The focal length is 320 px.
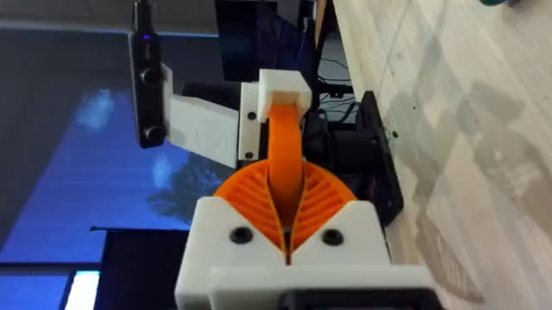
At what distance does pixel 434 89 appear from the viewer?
316 millimetres

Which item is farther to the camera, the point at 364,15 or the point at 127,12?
the point at 127,12

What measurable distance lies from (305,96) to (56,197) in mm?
2848

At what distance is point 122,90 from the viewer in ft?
9.831

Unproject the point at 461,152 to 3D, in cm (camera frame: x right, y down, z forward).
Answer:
(15.6, 0.2, 27.1)

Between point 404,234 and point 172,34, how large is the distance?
3584 millimetres

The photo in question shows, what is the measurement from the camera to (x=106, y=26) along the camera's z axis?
3384 millimetres

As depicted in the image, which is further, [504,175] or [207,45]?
[207,45]

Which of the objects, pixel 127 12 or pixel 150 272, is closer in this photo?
pixel 150 272

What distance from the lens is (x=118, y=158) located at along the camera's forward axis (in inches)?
103.70

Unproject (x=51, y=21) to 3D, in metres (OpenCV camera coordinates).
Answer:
(-2.409, -1.358, 3.324)

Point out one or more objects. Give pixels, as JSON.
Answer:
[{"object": "wedge", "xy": [285, 159]}]

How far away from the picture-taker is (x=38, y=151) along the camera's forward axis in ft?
8.594

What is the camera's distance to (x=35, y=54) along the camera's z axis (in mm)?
3129

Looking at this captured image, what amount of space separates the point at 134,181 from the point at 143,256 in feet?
3.457

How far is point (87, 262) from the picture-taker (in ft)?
7.294

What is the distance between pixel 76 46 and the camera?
322.2cm

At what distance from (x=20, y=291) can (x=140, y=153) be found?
1.213 meters
